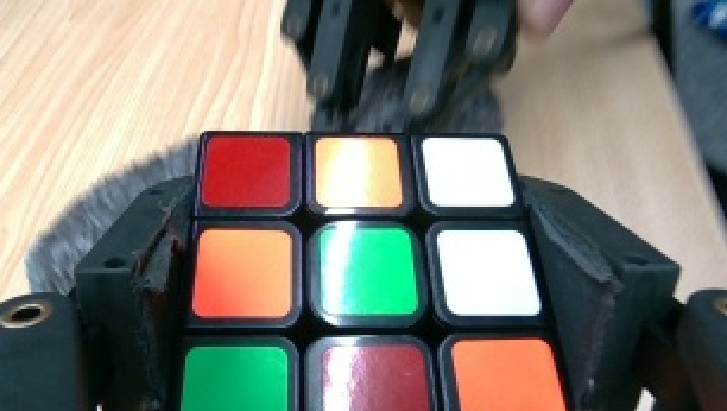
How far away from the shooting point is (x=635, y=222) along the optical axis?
0.224 metres

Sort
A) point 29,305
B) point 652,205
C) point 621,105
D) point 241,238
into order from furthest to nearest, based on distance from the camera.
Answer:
point 621,105, point 652,205, point 241,238, point 29,305

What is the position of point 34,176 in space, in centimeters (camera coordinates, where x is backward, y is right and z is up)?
(-30.3, -20.5, 1.8)

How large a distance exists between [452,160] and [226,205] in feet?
0.146

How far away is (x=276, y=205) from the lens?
0.306 ft

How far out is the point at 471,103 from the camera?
16.2 centimetres

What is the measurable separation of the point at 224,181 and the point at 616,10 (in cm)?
29.5

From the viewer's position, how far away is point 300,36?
0.170m

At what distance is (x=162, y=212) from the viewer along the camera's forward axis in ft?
0.283

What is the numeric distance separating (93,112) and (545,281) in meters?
0.330

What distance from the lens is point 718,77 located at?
1216 millimetres

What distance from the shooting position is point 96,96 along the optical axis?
34.4cm

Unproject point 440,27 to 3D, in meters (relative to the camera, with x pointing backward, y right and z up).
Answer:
(-0.149, 0.021, 0.050)

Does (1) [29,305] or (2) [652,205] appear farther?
(2) [652,205]

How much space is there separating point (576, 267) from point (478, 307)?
0.016m

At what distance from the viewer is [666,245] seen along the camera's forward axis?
0.707 feet

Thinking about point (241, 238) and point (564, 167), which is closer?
point (241, 238)

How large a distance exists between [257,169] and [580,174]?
0.188 metres

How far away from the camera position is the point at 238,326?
0.080 m

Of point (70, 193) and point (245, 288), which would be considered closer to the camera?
point (245, 288)

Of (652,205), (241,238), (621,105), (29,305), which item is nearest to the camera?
(29,305)

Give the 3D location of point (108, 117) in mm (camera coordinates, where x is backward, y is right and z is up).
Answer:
(-327, -168, 58)

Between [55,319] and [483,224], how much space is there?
0.071 meters
